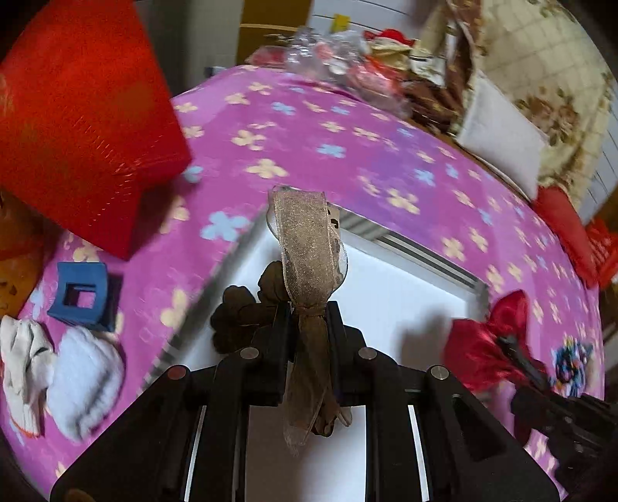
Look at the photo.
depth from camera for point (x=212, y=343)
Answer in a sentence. Measured from the camera, point (x=212, y=343) is 14 cm away.
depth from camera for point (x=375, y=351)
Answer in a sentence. Measured from the camera, point (x=375, y=351) is 8 cm away.
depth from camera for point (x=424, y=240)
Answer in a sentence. Measured from the camera, point (x=424, y=240) is 25 cm away.
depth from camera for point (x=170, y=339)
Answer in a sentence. Measured from the camera, point (x=170, y=339) is 11 cm away.
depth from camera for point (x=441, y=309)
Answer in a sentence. Measured from the camera, point (x=441, y=309) is 20 cm away.
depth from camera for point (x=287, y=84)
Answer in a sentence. Measured from the camera, point (x=287, y=84) is 43 cm away.
